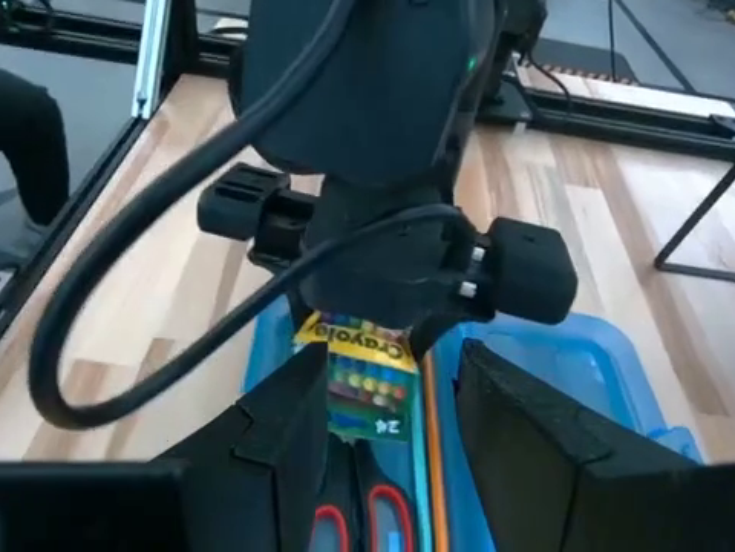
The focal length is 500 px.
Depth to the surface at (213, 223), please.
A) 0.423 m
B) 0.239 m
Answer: B
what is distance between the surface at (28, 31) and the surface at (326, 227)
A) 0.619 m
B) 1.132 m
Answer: A
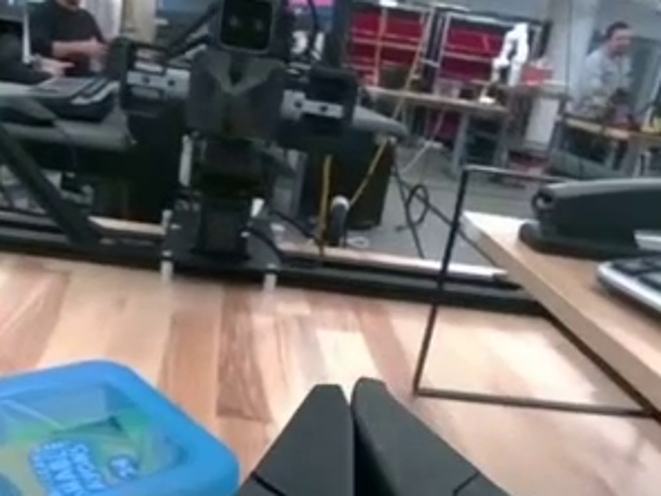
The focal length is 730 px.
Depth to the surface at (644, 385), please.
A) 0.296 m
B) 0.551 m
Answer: A
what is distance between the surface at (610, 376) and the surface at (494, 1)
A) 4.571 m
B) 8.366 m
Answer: A
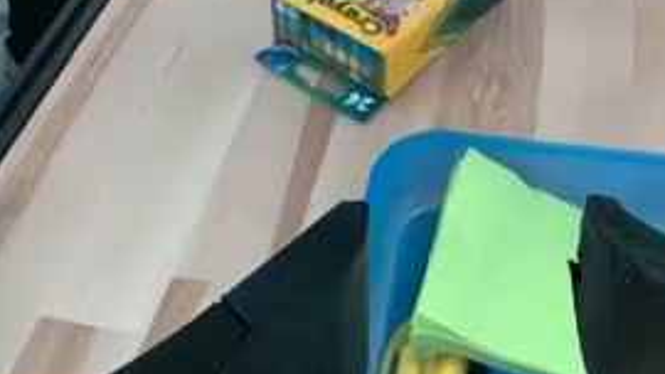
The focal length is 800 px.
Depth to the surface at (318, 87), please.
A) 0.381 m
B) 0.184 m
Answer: A
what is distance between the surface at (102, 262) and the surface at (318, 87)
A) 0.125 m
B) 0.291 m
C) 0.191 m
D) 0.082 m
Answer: A
